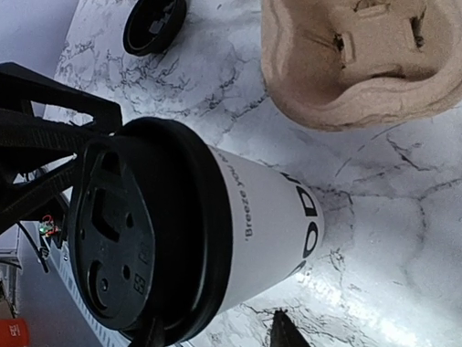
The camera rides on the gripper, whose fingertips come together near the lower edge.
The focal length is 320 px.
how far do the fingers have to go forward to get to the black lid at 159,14 29.6cm.
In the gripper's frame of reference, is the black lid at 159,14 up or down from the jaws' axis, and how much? 10.5cm up.
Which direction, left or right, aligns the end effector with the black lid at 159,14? Left.
